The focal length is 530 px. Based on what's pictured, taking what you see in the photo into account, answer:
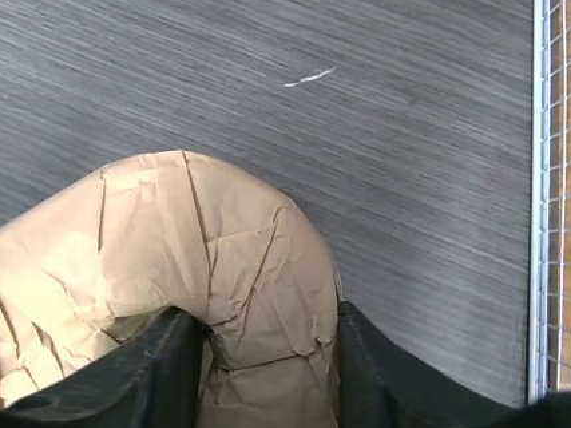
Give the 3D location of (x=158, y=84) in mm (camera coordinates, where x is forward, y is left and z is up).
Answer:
(244, 58, 59)

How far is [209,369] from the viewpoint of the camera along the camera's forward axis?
0.122m

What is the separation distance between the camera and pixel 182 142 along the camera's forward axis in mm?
241

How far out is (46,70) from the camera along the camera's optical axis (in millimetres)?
249

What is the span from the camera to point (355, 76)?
0.237 m

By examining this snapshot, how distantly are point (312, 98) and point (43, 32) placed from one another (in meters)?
0.131

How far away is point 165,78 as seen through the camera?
0.244 metres

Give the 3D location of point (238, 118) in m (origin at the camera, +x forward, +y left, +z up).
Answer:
(0.240, 0.021, 0.043)

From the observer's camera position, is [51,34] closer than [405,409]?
No

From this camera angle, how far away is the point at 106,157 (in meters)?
0.243

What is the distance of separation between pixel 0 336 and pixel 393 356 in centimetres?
9.6

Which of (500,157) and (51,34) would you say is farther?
(51,34)

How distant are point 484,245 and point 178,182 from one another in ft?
0.500

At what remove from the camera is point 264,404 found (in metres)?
0.119

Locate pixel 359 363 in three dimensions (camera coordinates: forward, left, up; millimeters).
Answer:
(97, -14, -28)

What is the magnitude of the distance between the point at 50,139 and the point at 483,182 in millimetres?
198

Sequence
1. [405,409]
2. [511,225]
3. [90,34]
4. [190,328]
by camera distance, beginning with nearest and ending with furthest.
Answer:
[405,409] < [190,328] < [511,225] < [90,34]

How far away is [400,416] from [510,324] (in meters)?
0.180

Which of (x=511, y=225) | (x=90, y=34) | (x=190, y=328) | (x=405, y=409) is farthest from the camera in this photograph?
(x=90, y=34)

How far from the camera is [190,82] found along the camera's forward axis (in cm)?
24.3

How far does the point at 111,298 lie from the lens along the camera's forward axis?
12.0cm

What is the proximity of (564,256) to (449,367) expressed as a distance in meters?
0.067

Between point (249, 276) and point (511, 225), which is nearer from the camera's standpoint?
point (249, 276)
